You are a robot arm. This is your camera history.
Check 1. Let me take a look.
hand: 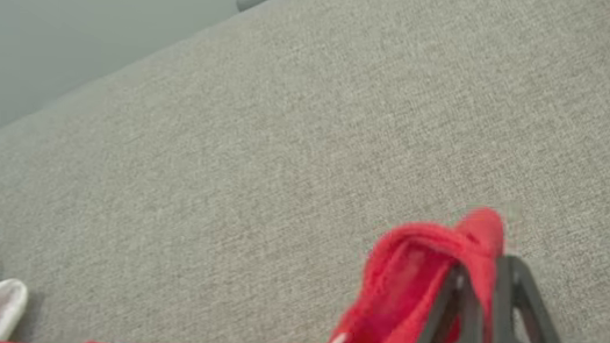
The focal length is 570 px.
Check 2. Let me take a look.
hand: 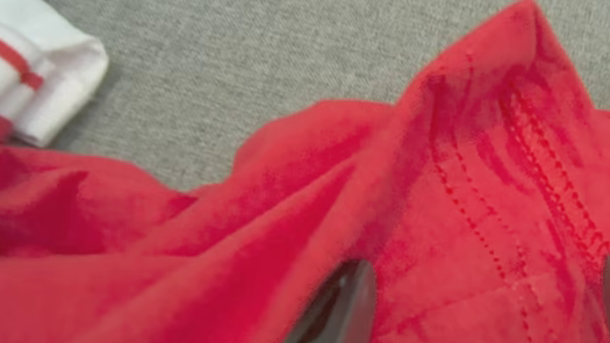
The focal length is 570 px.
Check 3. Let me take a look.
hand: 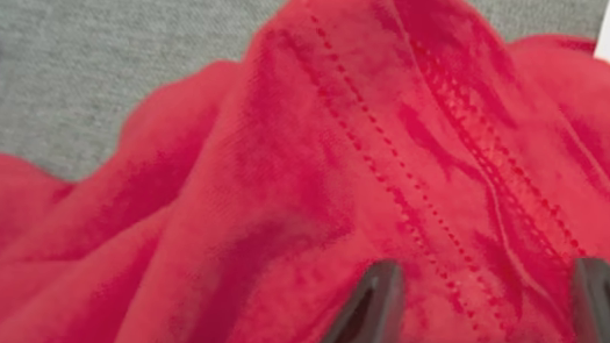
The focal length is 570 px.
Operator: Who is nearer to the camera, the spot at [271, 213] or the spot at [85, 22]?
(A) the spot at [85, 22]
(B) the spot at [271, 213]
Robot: B
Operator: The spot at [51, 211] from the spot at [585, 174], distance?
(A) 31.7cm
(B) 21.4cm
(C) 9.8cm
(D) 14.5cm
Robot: C
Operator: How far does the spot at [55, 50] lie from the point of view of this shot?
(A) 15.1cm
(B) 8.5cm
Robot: A
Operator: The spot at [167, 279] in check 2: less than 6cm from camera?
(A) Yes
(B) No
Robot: B
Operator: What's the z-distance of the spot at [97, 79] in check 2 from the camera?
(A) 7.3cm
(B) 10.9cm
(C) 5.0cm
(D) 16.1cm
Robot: D
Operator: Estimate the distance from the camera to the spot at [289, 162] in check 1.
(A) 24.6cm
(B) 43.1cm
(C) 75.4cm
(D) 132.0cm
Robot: A
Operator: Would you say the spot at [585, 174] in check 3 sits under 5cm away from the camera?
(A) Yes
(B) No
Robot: B
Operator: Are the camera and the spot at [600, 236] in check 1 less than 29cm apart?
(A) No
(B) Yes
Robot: B
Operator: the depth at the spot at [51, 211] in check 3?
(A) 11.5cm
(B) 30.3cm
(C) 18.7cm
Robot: A
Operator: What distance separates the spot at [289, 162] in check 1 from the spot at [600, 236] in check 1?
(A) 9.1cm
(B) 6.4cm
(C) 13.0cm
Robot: C
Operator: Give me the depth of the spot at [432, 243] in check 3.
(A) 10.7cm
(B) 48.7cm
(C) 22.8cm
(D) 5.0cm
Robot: A
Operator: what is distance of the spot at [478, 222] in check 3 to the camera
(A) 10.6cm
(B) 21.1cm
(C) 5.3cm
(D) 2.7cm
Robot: A
